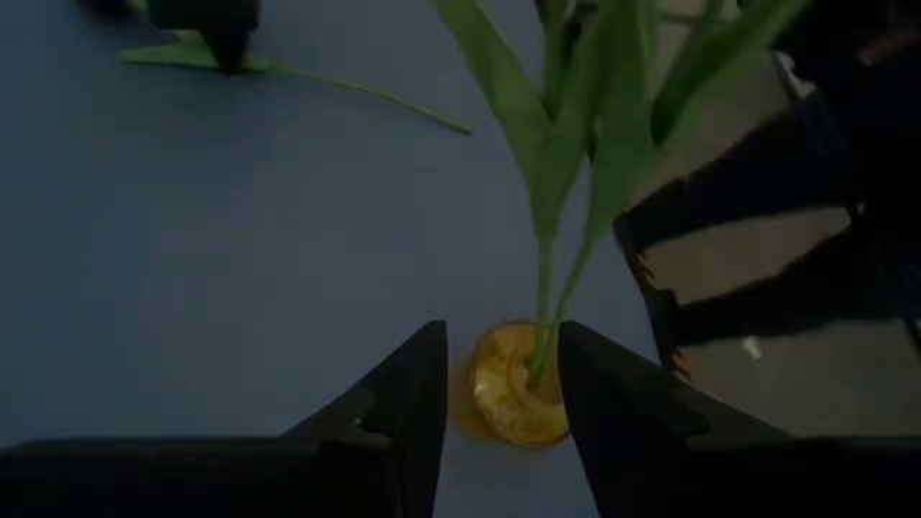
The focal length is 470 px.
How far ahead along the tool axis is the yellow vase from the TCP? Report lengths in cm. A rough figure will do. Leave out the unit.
12

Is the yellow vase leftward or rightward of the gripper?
right

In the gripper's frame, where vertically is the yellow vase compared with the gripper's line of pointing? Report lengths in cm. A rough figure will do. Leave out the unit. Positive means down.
10

